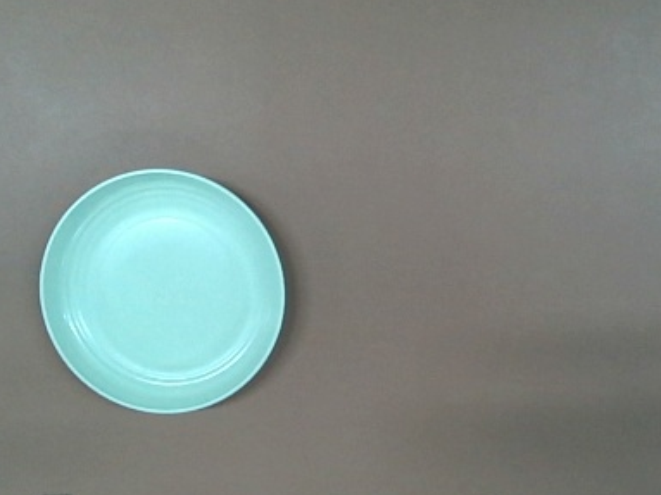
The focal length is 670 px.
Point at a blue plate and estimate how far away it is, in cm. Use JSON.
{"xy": [161, 271], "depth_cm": 54.9}
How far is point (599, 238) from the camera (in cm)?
54.1
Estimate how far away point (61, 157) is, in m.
0.548
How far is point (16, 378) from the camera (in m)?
0.570
